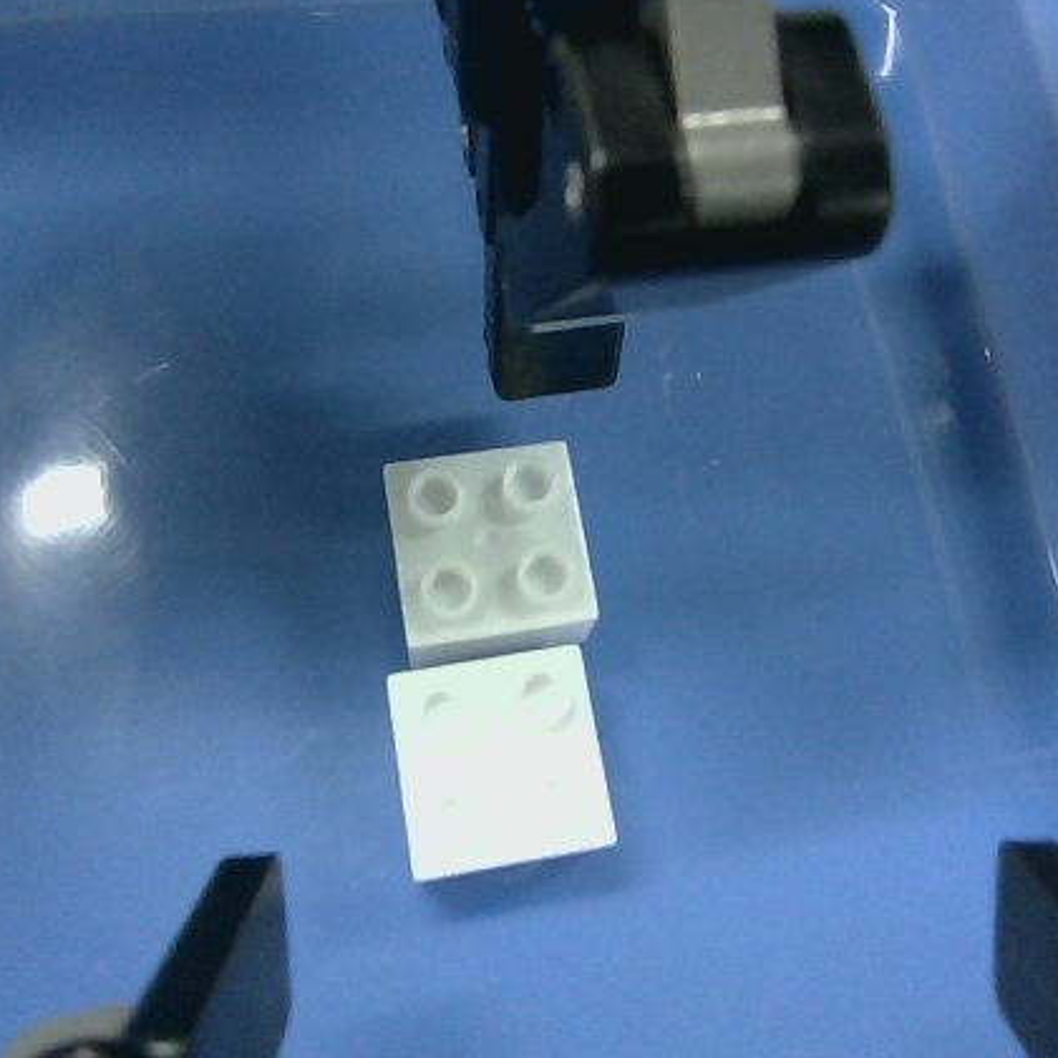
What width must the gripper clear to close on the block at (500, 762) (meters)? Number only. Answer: 0.032
